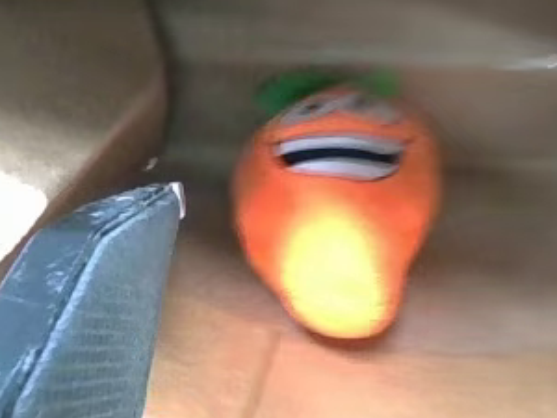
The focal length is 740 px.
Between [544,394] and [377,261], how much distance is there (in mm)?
59

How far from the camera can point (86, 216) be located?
91mm

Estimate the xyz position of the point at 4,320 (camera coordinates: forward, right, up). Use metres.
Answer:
(0.074, -0.026, -0.010)

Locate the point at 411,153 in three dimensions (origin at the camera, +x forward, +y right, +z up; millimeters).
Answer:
(235, 43, 18)

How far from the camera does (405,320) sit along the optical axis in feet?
0.77

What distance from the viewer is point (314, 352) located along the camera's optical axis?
0.745ft

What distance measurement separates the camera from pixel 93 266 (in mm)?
76

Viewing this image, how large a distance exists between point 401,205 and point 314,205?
29 mm

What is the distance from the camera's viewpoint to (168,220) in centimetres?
10.5

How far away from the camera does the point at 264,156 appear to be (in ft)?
0.77

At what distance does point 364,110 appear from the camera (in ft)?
0.78

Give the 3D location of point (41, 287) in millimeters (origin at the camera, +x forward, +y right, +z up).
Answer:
(75, -23, -7)

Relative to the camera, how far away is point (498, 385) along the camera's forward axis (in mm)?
208

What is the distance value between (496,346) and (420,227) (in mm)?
42

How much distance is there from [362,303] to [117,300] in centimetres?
14.0

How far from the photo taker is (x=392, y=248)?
0.722 ft
